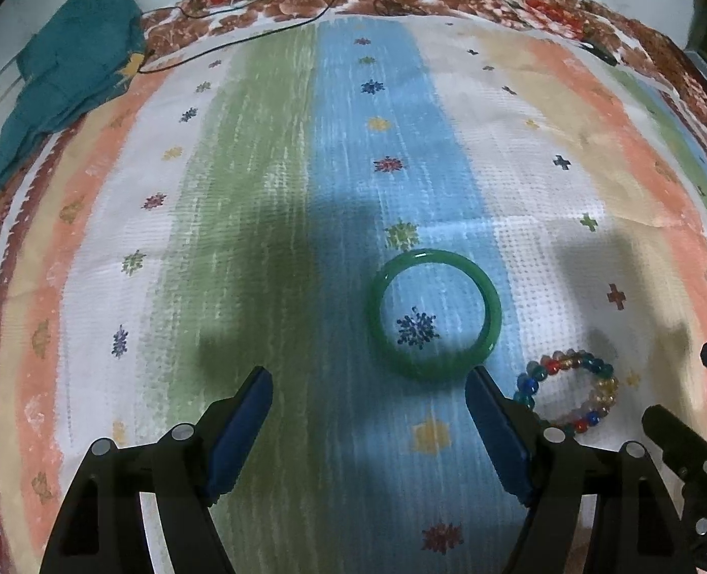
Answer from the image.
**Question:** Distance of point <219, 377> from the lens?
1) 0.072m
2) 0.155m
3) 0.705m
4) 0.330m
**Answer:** 2

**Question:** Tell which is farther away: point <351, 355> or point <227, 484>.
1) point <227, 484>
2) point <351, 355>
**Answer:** 2

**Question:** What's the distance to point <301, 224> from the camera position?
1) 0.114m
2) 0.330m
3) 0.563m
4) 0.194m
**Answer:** 4

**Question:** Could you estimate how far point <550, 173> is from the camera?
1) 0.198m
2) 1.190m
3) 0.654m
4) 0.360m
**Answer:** 1

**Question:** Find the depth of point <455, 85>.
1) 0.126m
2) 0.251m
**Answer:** 2

